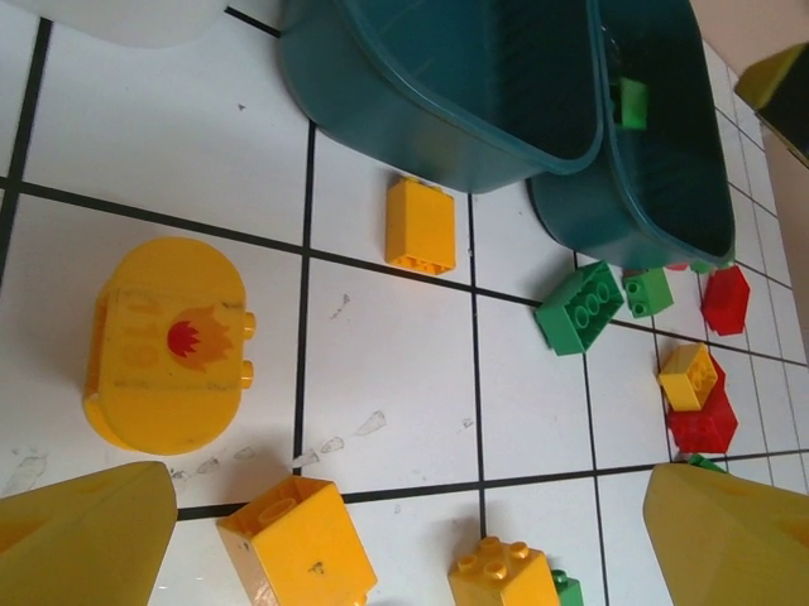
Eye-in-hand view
Should the TCP slide left or right to align with the green brick at pixel (647, 289)? Answer in a sentence.
It's right for the green brick at pixel (647, 289).

Camera-to-green brick at pixel (647, 289) range (millimetres)? Answer in a sentence.
The green brick at pixel (647, 289) sits about 362 mm away.

